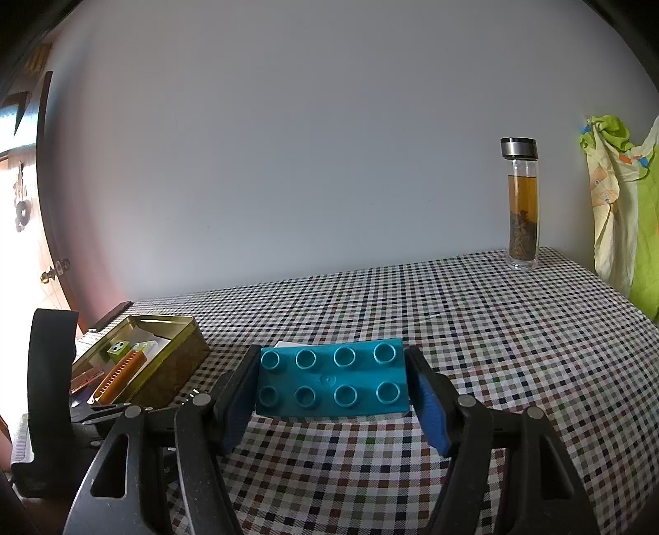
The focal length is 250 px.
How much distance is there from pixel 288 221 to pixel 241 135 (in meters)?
0.20

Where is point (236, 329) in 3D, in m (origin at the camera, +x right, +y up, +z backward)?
(-0.139, -0.069, -0.345)

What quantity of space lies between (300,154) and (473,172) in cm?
31.1

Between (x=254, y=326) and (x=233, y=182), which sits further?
(x=233, y=182)

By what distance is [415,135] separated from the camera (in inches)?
14.17

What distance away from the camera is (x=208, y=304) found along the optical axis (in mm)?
455

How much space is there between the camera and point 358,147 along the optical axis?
384 mm

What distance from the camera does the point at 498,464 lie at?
0.352 feet

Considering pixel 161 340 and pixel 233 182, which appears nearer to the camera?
pixel 161 340

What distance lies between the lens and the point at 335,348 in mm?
99

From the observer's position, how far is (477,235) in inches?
16.21

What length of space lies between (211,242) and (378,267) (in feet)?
1.15

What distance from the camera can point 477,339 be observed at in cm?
22.9

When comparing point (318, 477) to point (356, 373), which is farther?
point (318, 477)

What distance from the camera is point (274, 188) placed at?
1.419 ft

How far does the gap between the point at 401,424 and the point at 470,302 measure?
0.650 feet

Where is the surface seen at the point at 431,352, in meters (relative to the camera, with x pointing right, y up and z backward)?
(0.099, -0.070, -0.232)

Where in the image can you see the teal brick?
(334,383)
